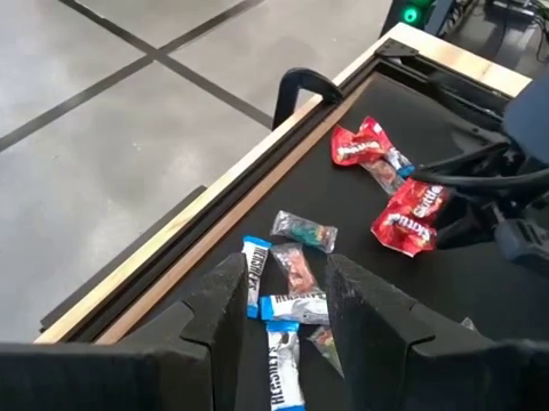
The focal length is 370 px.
> Relative to the red sweet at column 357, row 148, is the camera's pointing error a leftward one?
Yes.
> If this photo were flipped upside down, would the red packet at column 403, row 230 appear above the red sweet?
Yes.
> If the camera were level and pointing due south, would the red sweet be toward the east or west?
West.
